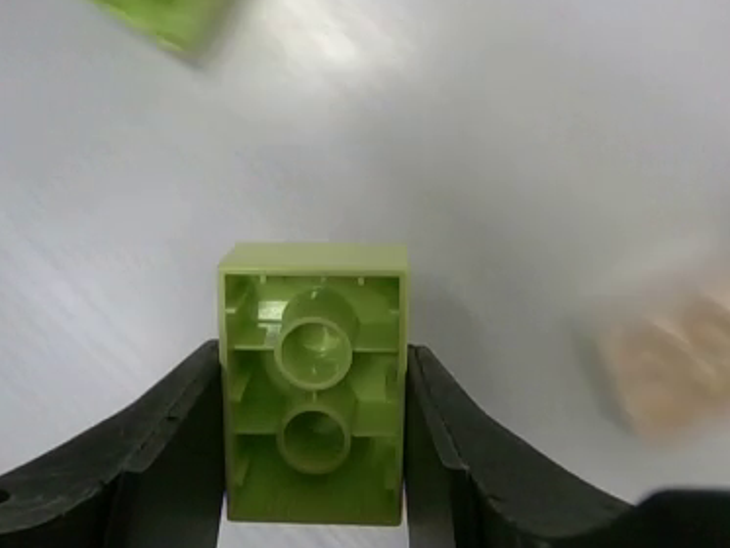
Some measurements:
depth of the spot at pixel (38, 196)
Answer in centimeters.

Depth: 19.8 centimeters.

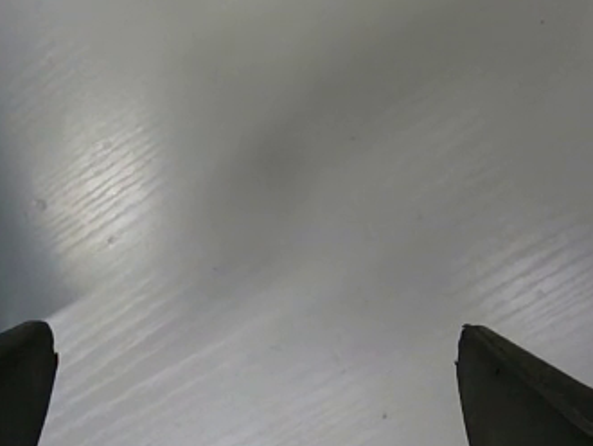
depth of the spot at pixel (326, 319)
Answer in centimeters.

Depth: 23.1 centimeters.

